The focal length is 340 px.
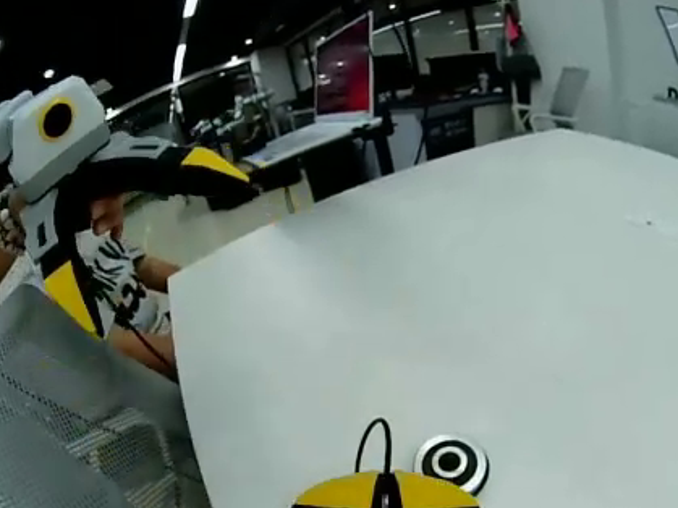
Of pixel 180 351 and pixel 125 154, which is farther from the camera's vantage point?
pixel 180 351

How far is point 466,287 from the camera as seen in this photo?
1.036 ft

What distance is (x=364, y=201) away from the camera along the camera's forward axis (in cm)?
59.1

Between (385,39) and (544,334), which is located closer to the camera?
(544,334)

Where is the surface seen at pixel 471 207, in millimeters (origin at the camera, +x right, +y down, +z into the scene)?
(192, -72, 476)

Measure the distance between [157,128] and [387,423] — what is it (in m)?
5.688

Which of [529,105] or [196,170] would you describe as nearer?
[196,170]

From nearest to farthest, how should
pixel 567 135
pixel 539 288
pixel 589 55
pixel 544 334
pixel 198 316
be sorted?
1. pixel 544 334
2. pixel 539 288
3. pixel 198 316
4. pixel 567 135
5. pixel 589 55

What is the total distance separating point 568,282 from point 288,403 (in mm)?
283

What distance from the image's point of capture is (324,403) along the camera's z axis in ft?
0.780

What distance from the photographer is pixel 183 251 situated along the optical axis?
2.821m

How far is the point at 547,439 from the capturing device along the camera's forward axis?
6.31 inches

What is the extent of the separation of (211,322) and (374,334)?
0.202 meters

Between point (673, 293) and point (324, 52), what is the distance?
901mm

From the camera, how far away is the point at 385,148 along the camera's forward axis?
0.831 m

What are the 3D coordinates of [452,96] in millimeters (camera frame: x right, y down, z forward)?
(749, -1142, 2153)

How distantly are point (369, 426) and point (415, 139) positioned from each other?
6.747 ft

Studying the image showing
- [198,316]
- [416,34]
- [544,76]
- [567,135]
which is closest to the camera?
[198,316]

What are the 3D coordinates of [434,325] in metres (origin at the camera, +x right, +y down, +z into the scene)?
(0.081, 0.061, 0.281)

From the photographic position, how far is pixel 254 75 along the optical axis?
15.898 ft

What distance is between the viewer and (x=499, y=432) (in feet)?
0.580

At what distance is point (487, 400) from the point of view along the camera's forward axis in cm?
20.2

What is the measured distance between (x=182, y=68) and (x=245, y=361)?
5.690 metres
